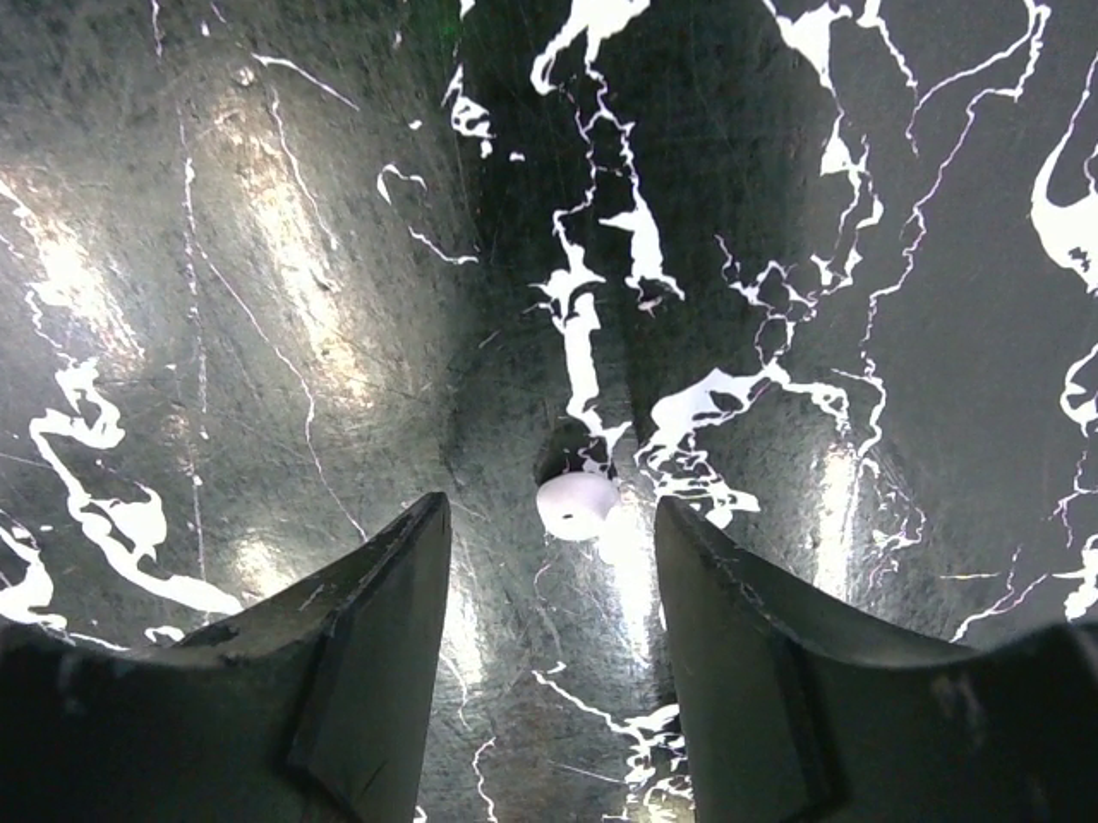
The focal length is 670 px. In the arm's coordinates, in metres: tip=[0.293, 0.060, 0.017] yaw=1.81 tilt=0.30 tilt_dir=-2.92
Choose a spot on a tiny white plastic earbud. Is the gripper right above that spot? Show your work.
Tiny white plastic earbud: pixel (577, 501)
Spot straight below the gripper: (547, 505)
Offset right in the picture ≈ 0.007 m
Offset up in the picture ≈ 0.002 m
Picture right, in the arm's axes = (cos(yaw), sin(yaw)) = (cos(1.81), sin(1.81)) = (-0.237, 0.972)
Picture up, in the arm's axes = (-sin(yaw), cos(yaw)) = (-0.972, -0.237)
Move = offset right · picture right + offset up · picture up = 0.007 · (-0.237, 0.972) + 0.002 · (-0.972, -0.237) = (-0.004, 0.006) m
New position = tip + move = (0.293, 0.060) + (-0.004, 0.006) = (0.289, 0.066) m
Distance to move = √((-0.004)² + 0.006²) = 0.007 m
Lined up (within 0.02 m)? 0.007 < 0.02, so yes
